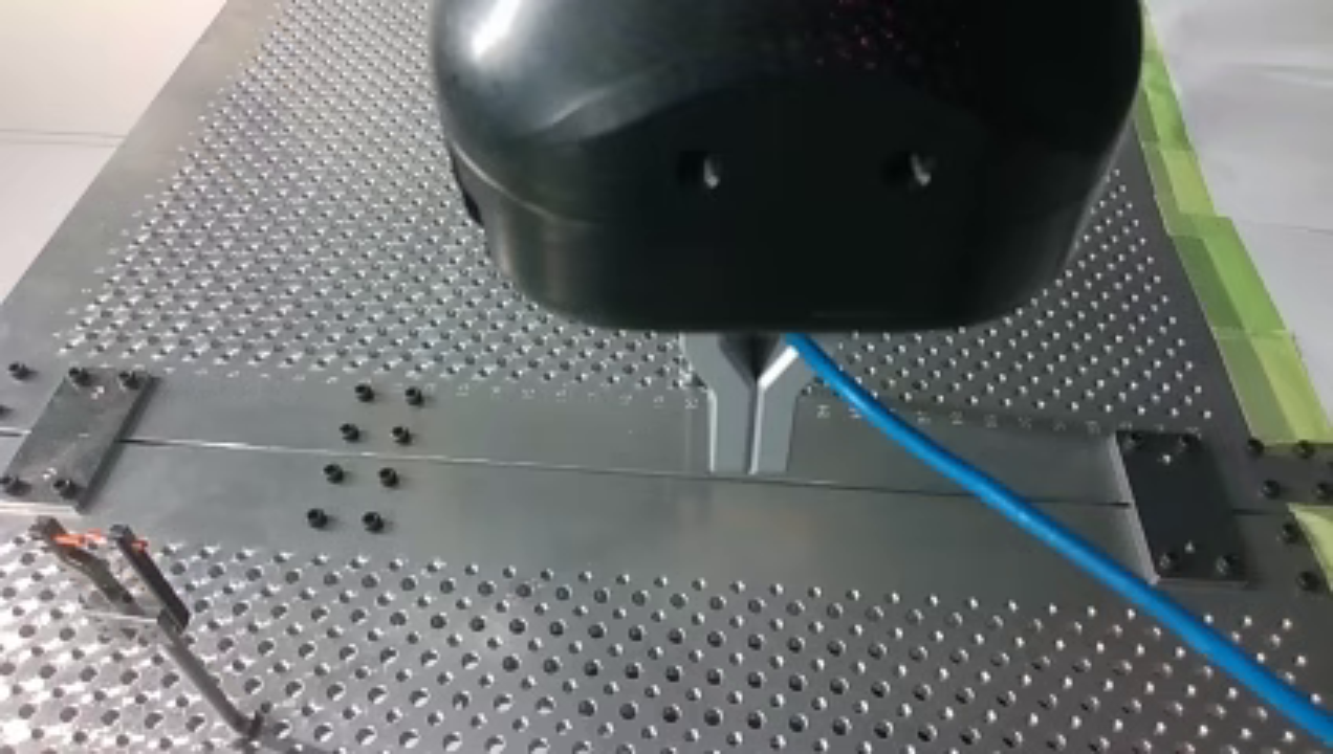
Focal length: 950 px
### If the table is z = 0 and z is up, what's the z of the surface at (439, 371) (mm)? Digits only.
0

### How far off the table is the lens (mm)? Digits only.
439

